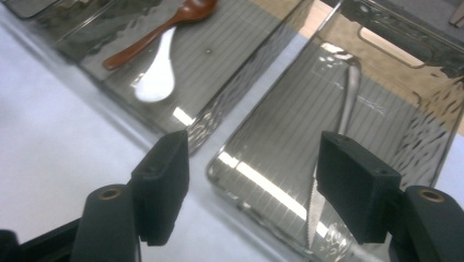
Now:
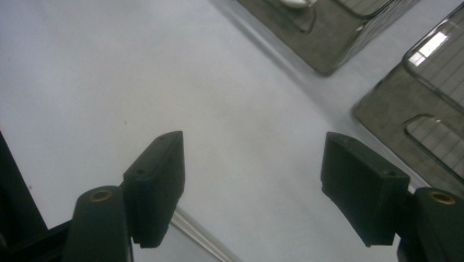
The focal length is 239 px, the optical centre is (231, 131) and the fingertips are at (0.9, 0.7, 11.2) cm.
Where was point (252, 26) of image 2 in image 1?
[124, 120]
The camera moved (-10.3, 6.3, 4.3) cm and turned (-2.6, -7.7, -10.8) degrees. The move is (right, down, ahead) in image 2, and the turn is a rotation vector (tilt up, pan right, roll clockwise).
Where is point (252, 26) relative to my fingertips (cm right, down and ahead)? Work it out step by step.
Match in image 1: (124, 120)
Lens distortion: small
Without the rotation = (124, 120) rotated by (2.6, 7.7, 10.8) degrees = (165, 94)
Shift in x = 165 - 252 = -87 px
Pixels from centre = 165 - 231 = -66 px
Depth = (focal length · move right - pixels from centre · move ahead) / shift = (239 · (-10.3) - (-66) · 4.3) / (-87) = (-2461.7 - (-283.8)) / (-87) = -2177.9 / (-87) = 25.0 cm
Right of the camera = (x - centre x) · depth / focal length = (252 - 231) · 25.0 / 239 = 2.2 cm
Down from the camera = (y - centre y) · depth / focal length = (26 - 131) · 25.0 / 239 = -11.0 cm
Offset = (right, down, depth) - fingertips = (2.2, -11.0, 25.0) - (0.9, 0.7, 11.2) = (1.3, -11.7, 13.8) cm
Between the fingers? no
